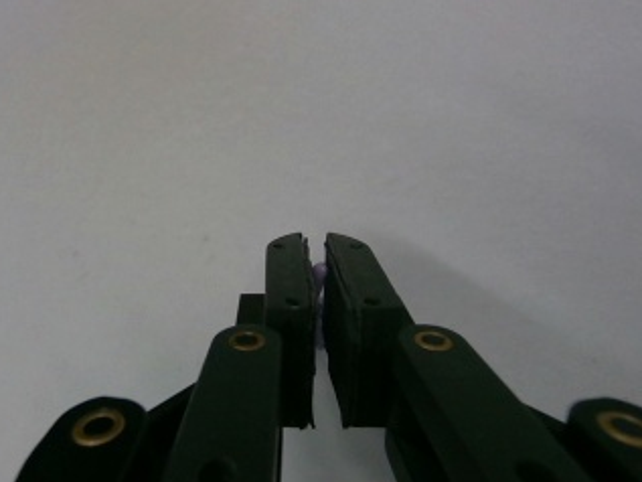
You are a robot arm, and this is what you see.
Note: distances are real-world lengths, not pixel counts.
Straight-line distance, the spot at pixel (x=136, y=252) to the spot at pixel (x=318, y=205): six centimetres.
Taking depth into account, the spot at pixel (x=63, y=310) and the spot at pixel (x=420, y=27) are fifteen centimetres apart.
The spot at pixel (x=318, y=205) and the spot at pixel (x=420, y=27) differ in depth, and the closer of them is the spot at pixel (x=318, y=205).
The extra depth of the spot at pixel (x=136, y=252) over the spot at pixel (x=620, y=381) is four centimetres.
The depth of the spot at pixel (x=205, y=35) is eighteen centimetres.
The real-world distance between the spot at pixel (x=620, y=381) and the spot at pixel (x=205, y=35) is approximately eighteen centimetres.
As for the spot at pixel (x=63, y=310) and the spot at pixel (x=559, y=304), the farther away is the spot at pixel (x=63, y=310).
